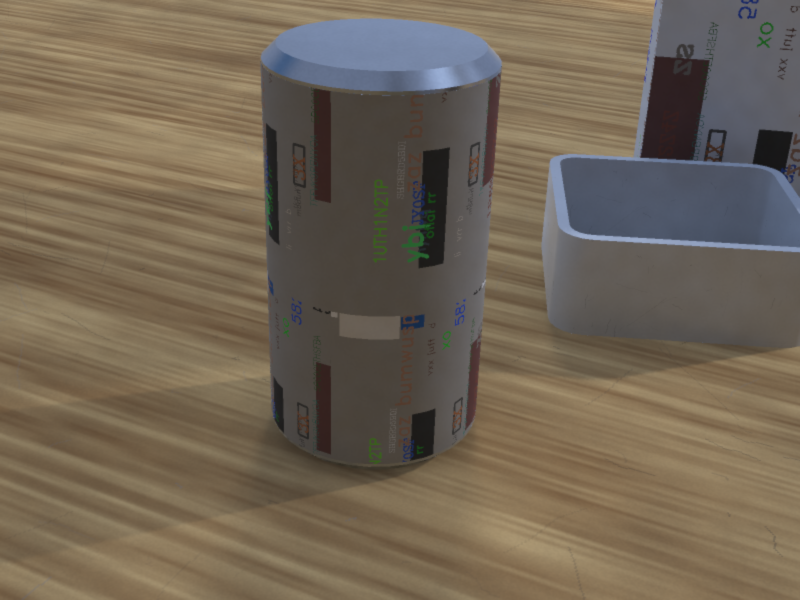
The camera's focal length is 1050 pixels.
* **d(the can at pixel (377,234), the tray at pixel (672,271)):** 0.147 m
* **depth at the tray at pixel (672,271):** 0.381 m
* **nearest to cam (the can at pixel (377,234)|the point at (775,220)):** The can at pixel (377,234)
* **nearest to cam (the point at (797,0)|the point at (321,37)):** The point at (321,37)
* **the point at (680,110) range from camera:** 0.462 m
